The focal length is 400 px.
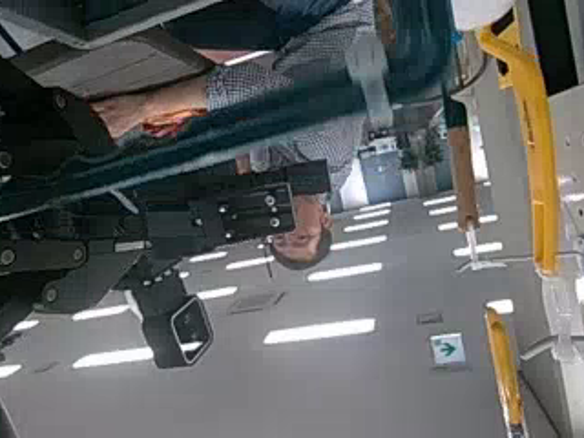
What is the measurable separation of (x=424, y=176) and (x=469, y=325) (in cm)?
254.2

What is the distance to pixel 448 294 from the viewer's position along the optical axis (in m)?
3.36

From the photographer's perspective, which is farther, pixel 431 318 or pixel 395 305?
pixel 395 305

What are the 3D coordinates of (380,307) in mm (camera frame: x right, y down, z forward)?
(781, 781, 3454)

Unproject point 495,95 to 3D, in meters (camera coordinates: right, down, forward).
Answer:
(1.068, -0.648, 2.042)

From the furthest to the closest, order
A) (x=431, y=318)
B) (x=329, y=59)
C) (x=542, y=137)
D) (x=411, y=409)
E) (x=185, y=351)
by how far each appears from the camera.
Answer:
(x=431, y=318), (x=411, y=409), (x=329, y=59), (x=185, y=351), (x=542, y=137)

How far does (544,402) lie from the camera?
218.2 centimetres

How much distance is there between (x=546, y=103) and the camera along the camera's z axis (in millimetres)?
154

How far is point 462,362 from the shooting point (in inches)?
106.53

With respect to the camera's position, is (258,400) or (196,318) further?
(258,400)

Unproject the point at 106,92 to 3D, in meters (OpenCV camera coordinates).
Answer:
(-0.381, -0.262, 0.828)

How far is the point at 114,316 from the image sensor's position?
14.293 feet

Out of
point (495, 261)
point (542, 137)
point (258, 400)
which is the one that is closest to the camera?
point (542, 137)

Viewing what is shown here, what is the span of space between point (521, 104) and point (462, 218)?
0.604ft

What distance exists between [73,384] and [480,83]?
401.8 cm

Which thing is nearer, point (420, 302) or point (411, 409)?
point (411, 409)

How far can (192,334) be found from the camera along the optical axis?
31.8 centimetres

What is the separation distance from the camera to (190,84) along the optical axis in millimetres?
869

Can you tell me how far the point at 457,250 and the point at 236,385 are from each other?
2438 millimetres

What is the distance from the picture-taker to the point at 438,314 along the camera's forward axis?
3.18 meters

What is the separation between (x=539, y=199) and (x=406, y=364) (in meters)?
2.96

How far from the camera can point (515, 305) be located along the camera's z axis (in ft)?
7.83

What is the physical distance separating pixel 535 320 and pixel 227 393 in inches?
86.38
